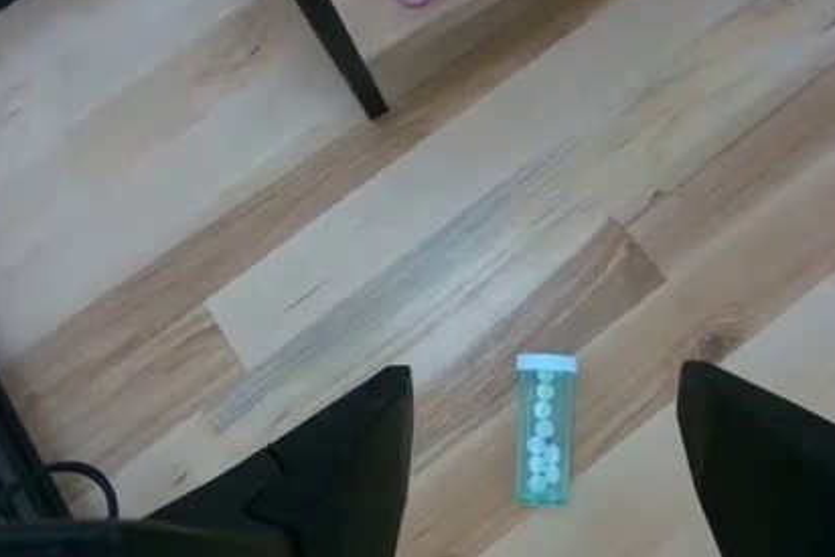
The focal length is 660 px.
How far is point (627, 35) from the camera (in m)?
0.341
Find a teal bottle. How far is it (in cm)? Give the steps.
Location: (542, 440)
Endpoints: (546, 353), (546, 505)
Size in pixels = 505 - 353 = 152 px
Physical size ~ 6.6 cm
Depth = focal length * physical size / size in pixels = 660 * 6.6 / 152 = 28.7 cm
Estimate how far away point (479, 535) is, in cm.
29.0
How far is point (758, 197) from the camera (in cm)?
31.5
